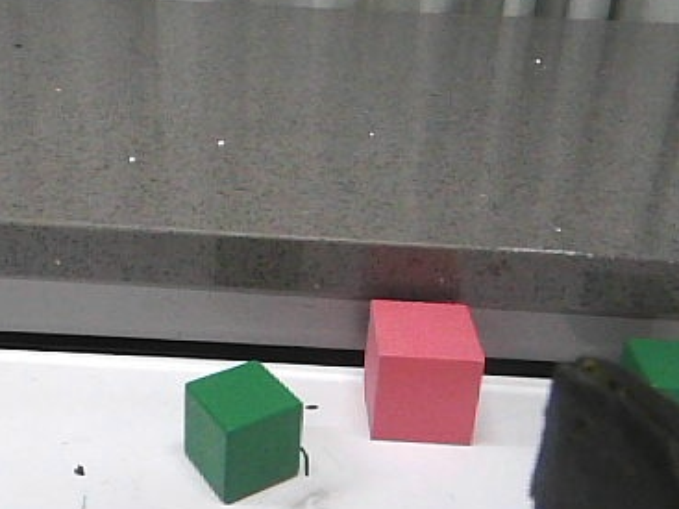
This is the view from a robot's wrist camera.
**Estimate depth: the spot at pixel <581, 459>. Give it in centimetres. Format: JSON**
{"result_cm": 10}

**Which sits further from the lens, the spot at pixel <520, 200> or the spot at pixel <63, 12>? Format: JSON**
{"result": "spot at pixel <63, 12>"}

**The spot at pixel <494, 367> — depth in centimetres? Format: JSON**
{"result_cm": 62}

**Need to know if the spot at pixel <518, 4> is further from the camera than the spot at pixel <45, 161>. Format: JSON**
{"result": true}

